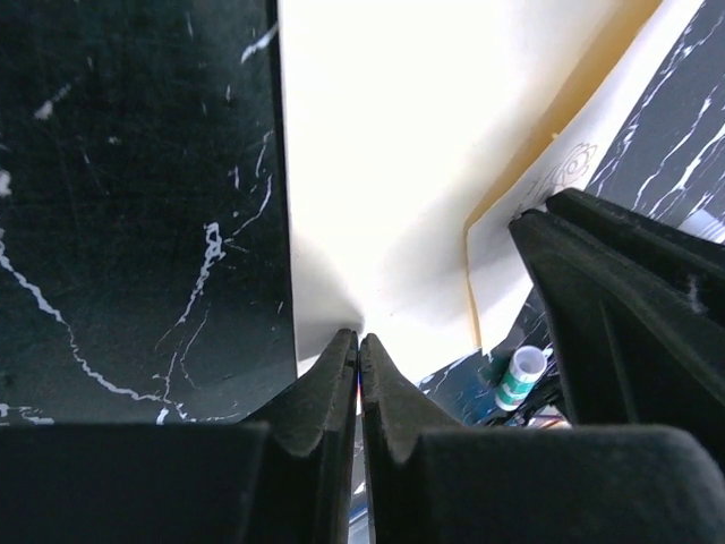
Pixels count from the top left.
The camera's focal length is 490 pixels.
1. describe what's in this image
Black gripper fingers are at a sheet of white paper with a folded-over edge, on a dark marble-patterned surface with a small white and green container in the background.
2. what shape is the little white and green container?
It's roughly cylindrical.
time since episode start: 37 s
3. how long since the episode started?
It's been 37 s since the episode started.
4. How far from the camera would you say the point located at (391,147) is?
roughly 3.8 inches
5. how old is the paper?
Can't tell from a photo.
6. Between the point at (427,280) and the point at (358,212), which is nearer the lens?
the point at (358,212)
